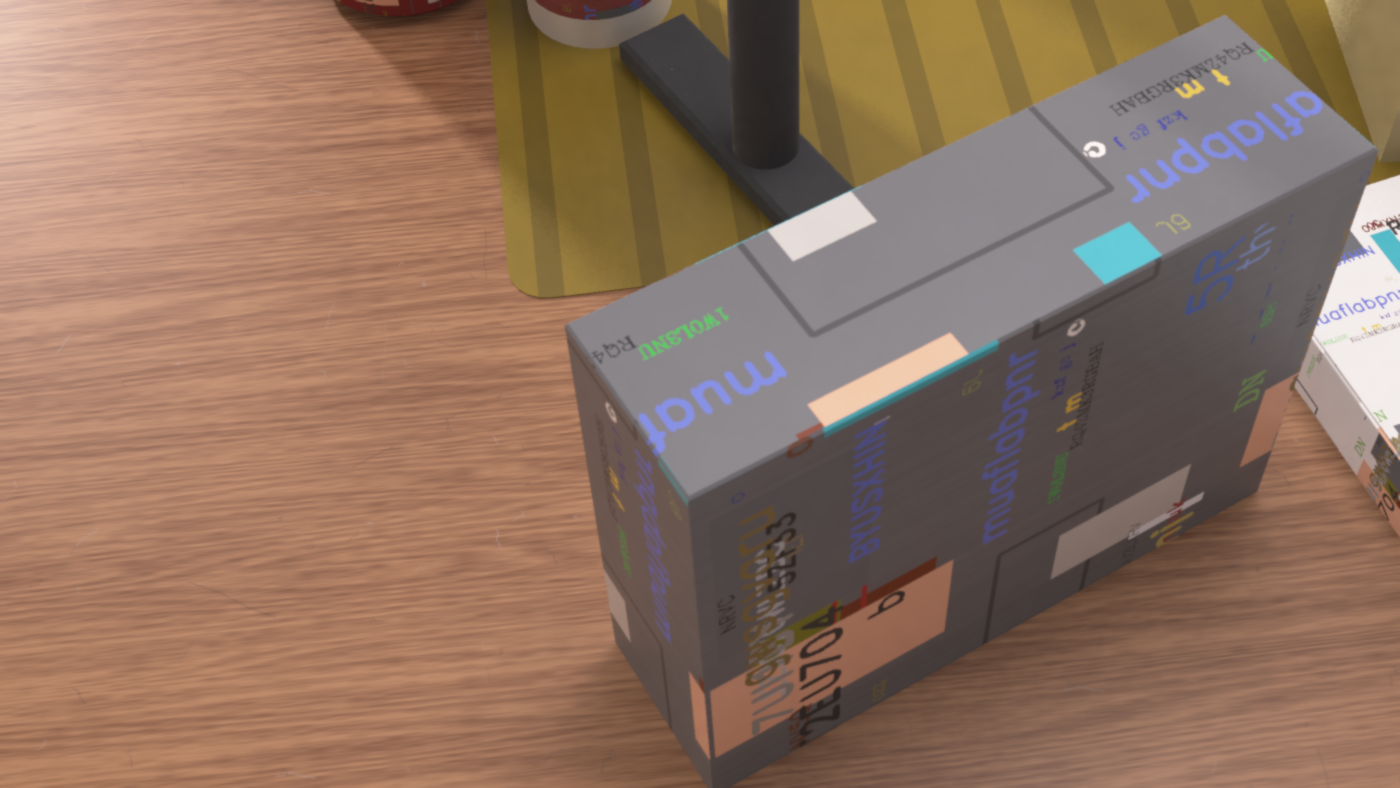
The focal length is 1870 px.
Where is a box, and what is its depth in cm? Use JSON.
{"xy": [957, 390], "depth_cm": 45.3}
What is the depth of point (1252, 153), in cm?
47.9
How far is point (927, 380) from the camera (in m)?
0.44
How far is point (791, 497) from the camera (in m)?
0.45
